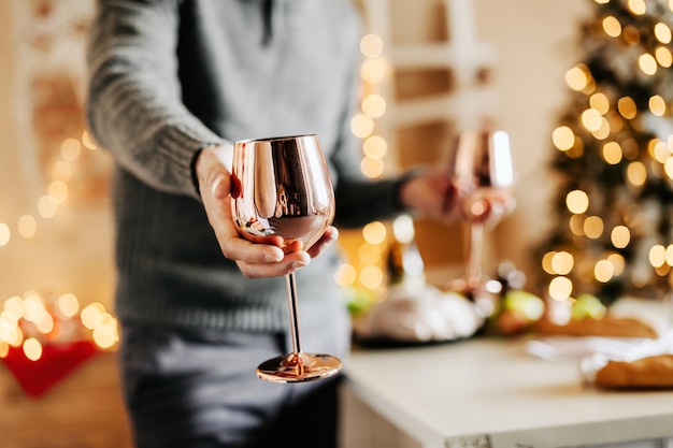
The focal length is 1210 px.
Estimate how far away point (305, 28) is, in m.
1.612
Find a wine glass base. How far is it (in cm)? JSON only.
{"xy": [299, 367], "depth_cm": 106.5}
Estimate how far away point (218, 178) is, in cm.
106.4
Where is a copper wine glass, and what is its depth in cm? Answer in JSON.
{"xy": [290, 216], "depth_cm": 103.9}
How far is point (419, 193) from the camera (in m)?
1.624
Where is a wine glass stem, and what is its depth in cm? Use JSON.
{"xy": [292, 312], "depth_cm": 108.8}
